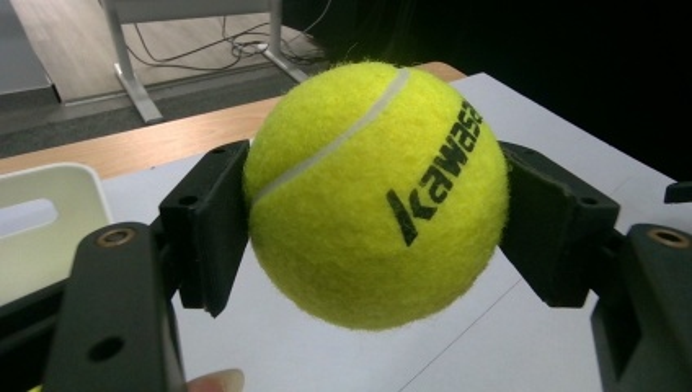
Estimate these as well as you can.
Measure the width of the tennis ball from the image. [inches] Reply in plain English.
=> Around 2.6 inches across.
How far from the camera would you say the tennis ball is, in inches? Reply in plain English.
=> Around 2.9 inches.
